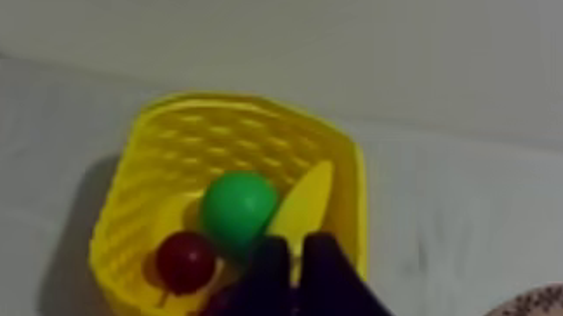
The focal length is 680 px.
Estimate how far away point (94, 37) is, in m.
0.726
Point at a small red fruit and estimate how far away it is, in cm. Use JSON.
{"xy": [185, 261], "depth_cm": 52.1}
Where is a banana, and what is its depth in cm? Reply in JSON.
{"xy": [304, 209], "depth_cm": 54.5}
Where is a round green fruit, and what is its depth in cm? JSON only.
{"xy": [240, 209], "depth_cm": 55.8}
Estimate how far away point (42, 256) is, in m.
0.554
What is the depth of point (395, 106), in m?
0.751
